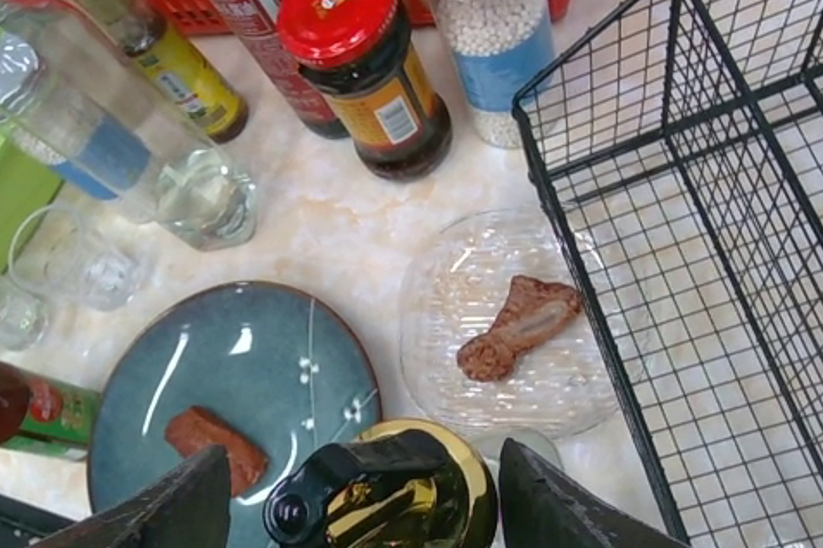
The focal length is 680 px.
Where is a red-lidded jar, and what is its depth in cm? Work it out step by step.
Pixel: (342, 14)
Edge pixels: (318, 89), (414, 50)
Size in the image = √((414 - 318)² + (89 - 50)²) = 104 px
Real size ≈ 5.6 cm
Distance from the camera = focal length × real size / size in the image = 680 × 5.6 / 104 = 36.6 cm
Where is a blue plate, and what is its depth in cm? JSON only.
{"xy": [254, 352], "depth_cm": 45.0}
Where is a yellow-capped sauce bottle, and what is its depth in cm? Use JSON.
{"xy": [147, 37], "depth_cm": 42.5}
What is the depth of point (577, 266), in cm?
29.5
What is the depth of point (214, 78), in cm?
48.1
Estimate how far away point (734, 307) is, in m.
0.36
